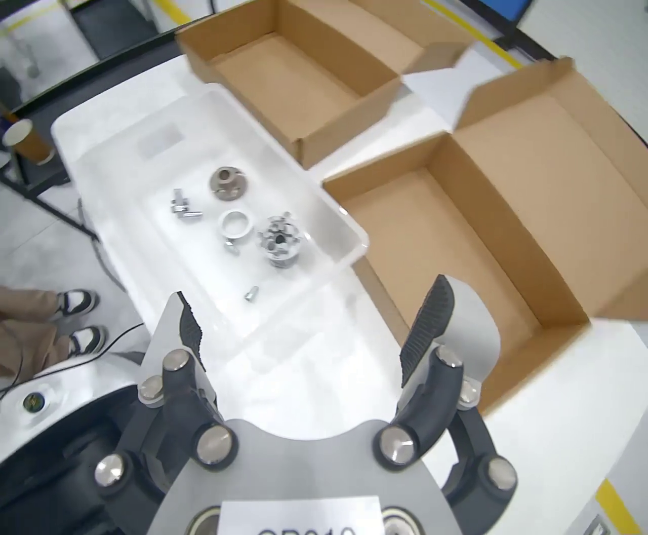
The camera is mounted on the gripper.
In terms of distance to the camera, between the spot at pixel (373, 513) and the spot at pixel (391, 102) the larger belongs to the spot at pixel (391, 102).
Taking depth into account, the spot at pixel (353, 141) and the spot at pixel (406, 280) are 25.1 cm apart.
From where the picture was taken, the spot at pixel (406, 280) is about 33.3 cm away.
